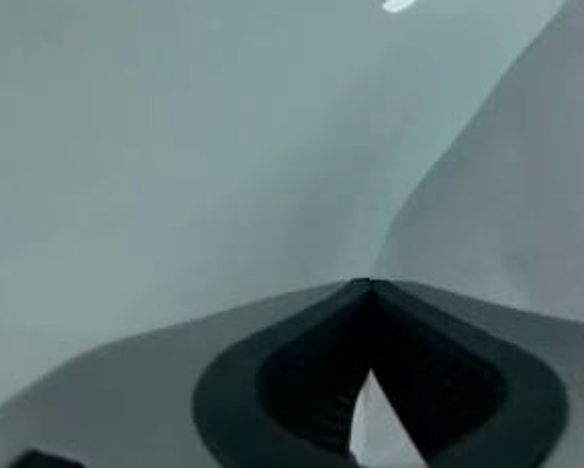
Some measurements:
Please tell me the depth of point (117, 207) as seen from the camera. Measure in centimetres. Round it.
Looks like 20 cm.
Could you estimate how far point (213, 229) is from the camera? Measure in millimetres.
193 mm from the camera.
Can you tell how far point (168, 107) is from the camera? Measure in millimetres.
186 mm.
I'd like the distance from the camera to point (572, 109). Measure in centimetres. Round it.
16 cm from the camera.
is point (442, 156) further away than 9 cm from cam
Yes
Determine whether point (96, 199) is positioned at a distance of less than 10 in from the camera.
Yes
